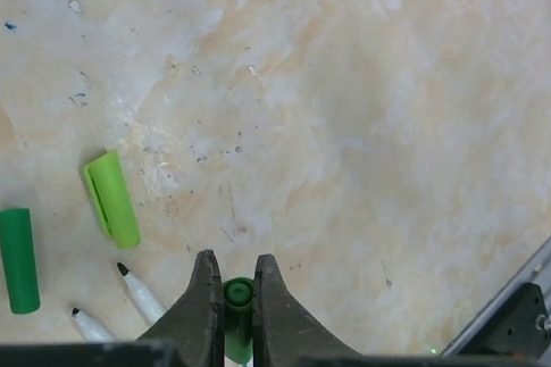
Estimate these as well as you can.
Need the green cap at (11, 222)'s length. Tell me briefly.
I'd guess 4.1 cm.
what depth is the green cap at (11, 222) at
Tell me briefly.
I'd say 16.5 cm.
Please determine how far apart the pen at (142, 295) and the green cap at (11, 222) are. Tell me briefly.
Just about 6.4 cm.
